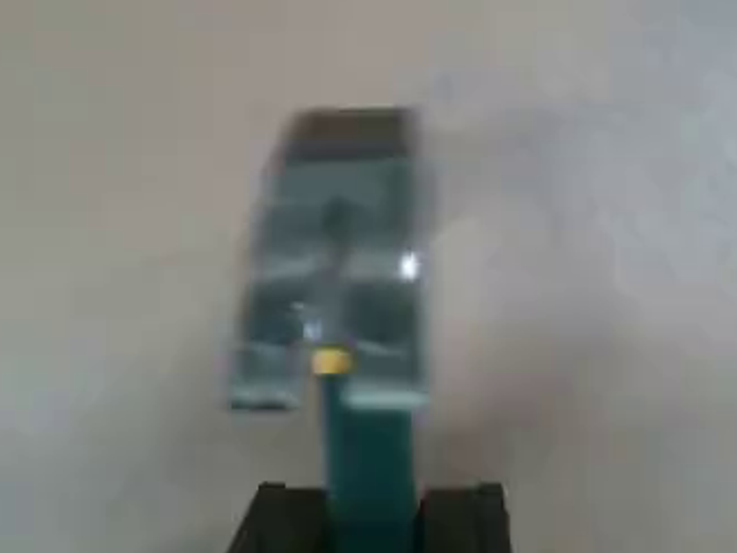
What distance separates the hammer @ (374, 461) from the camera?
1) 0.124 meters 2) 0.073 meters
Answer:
1
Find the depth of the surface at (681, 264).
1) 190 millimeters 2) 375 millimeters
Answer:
1
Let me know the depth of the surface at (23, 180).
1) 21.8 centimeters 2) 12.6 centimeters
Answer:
1
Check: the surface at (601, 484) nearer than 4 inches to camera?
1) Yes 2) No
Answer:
2
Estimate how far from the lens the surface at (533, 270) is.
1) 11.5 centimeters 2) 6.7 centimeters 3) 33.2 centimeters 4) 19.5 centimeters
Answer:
4
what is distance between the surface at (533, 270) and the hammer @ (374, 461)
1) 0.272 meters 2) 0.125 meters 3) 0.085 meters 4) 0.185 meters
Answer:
3
